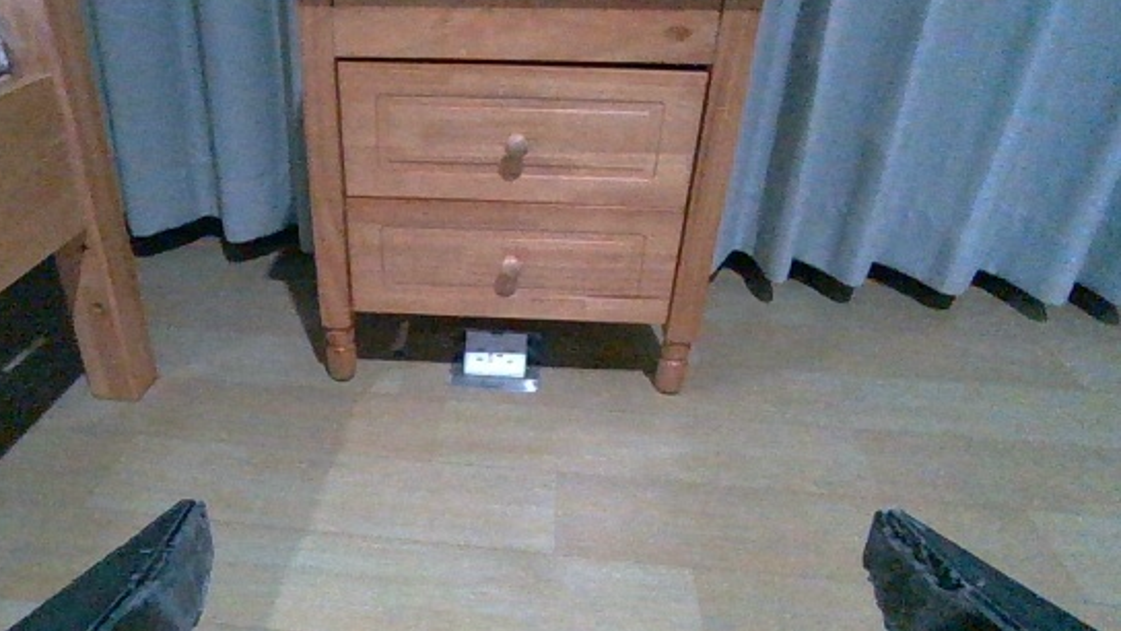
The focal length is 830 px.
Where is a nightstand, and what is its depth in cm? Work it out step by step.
Location: (524, 106)
Edges: (308, 146), (730, 165)
Size in the image = √((730 − 308)² + (165 − 146)²) = 422 px
Real size ≈ 44.2 cm
Depth = focal length × real size / size in the image = 830 × 44.2 / 422 = 86.9 cm
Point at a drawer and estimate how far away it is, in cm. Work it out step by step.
Location: (431, 130)
Edges: (343, 128), (695, 140)
Size in the image = √((695 − 343)² + (140 − 128)²) = 352 px
Real size ≈ 36.6 cm
Depth = focal length × real size / size in the image = 830 × 36.6 / 352 = 86.3 cm
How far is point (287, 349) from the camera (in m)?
1.129
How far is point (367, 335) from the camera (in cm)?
116.9
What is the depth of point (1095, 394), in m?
1.040
